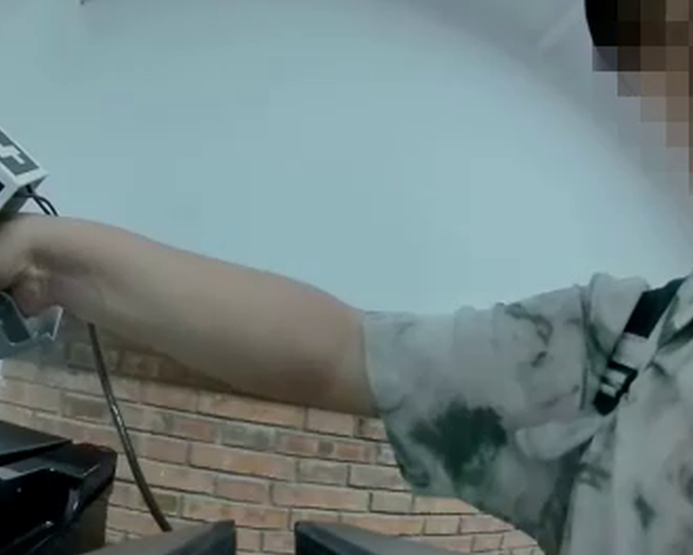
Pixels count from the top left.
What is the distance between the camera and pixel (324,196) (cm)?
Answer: 64.1 centimetres.
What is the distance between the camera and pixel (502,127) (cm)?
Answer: 97.5 centimetres.
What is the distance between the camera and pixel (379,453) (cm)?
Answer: 67.6 centimetres.
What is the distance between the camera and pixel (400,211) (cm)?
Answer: 69.7 centimetres.
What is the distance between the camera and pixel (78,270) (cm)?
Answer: 17.1 centimetres.
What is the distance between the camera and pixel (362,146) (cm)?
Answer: 72.1 centimetres.
